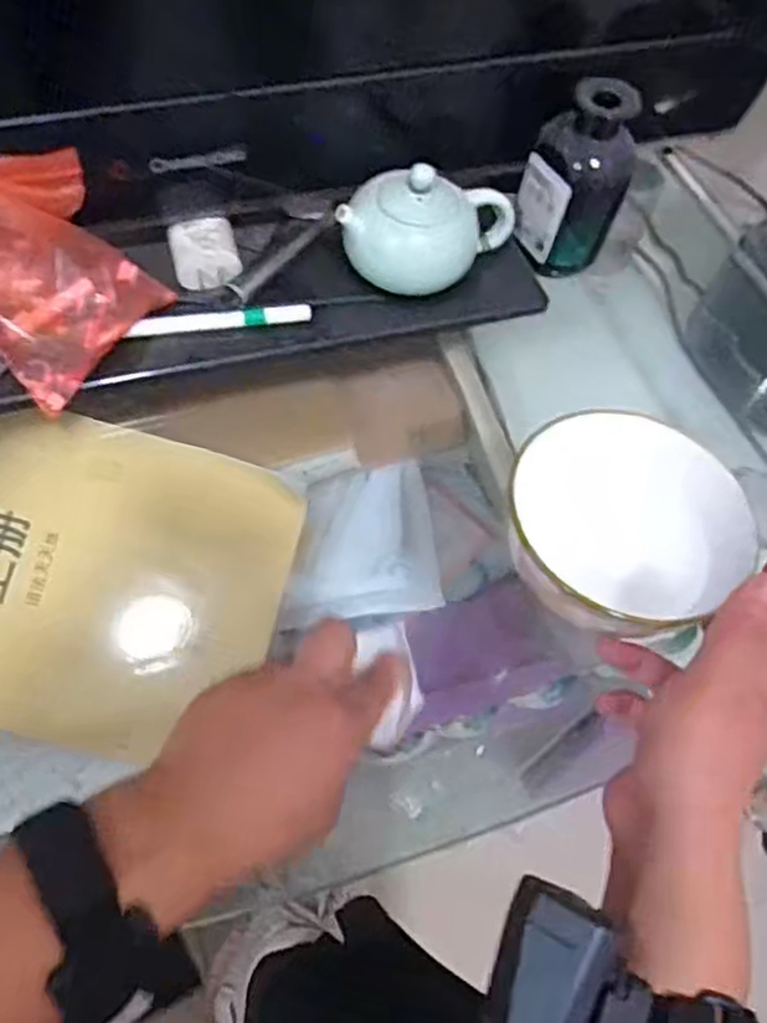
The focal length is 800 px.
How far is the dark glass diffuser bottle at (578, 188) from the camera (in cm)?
50.5
